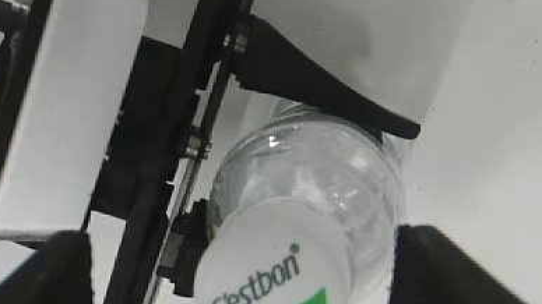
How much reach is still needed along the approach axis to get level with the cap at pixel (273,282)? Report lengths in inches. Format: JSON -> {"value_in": 0.5}
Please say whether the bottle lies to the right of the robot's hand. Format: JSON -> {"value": true}
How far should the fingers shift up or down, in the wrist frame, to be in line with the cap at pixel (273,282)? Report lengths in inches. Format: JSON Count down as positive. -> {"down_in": 0.4}
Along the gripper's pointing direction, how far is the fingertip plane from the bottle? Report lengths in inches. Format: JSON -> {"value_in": 1.0}
